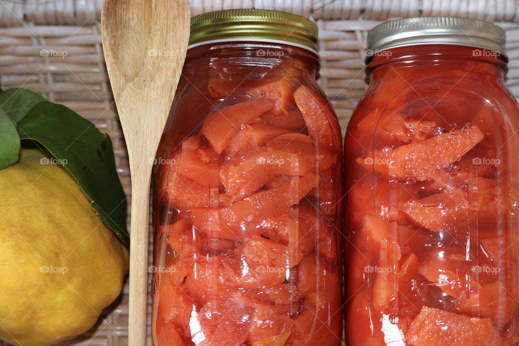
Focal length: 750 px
Prompt: Estimate the actual length of the green leaf @ [80, 158]. In centimetres, please. Roughly is fine.
Response: approx. 11 cm

Prompt: camera to the green leaf @ [80, 158] distance pls
In centimetres, please. Roughly is fine.
Response: approx. 50 cm

Prompt: What is the direct line distance between the screw-top lid @ [436, 34] and the green leaf @ [80, 158] (centimetres)? Roughly is fine.
Response: approx. 24 cm

